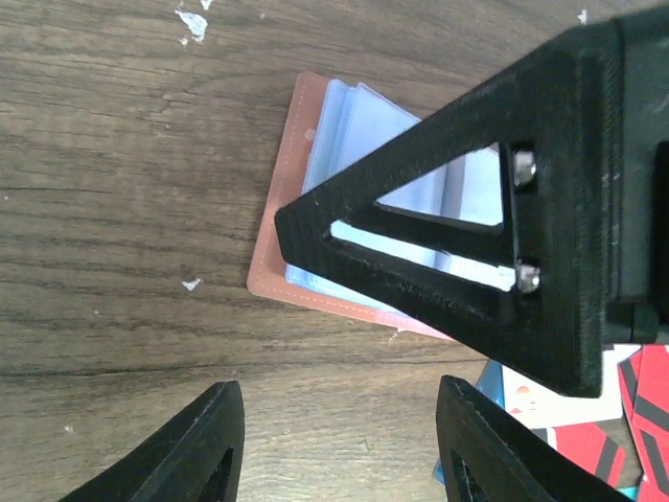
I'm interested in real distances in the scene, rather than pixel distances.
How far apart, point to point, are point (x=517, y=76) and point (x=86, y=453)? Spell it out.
six inches
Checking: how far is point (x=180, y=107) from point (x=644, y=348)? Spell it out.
twelve inches
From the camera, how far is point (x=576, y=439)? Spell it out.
nine inches
